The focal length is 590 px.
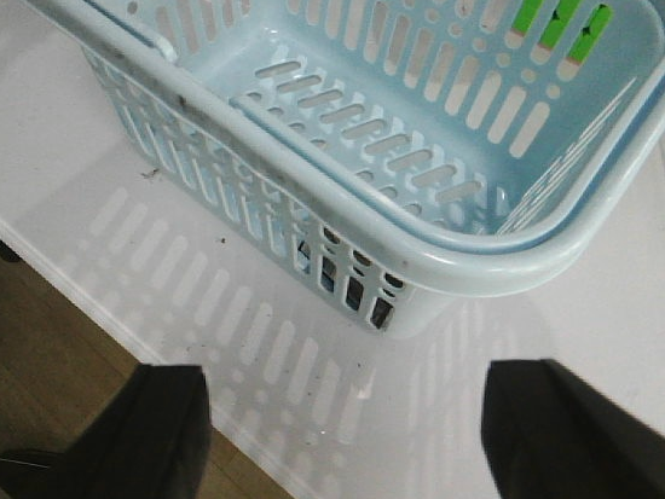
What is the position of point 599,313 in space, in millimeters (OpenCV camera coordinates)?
(184, 44, 414)

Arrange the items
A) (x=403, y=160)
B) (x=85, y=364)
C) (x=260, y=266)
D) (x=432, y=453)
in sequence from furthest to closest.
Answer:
(x=85, y=364) → (x=403, y=160) → (x=260, y=266) → (x=432, y=453)

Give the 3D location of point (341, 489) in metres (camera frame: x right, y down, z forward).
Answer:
(0.005, 0.139, 0.348)

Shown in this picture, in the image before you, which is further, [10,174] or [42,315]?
[42,315]

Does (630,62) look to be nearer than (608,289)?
Yes

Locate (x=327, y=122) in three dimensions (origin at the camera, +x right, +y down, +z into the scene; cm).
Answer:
(-0.4, -9.8, 45.7)

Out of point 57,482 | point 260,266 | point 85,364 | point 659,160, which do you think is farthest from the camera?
point 85,364

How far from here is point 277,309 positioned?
0.393 metres

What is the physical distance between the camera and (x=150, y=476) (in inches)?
3.16

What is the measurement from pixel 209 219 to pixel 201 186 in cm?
3.8

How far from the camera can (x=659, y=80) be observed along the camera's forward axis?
261 millimetres

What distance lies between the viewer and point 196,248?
40.8cm

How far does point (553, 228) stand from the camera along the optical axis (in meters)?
0.220

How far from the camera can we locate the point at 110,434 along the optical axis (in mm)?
90

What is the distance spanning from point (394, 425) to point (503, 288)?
0.177 meters

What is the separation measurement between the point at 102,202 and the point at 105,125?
0.067 m

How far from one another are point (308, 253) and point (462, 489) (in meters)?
0.166

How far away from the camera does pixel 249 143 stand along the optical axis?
0.750 ft

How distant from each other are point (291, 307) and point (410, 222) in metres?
0.195

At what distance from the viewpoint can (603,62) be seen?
0.336m

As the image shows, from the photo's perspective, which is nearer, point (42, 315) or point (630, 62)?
point (630, 62)

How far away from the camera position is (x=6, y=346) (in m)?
1.138

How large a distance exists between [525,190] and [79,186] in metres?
0.315
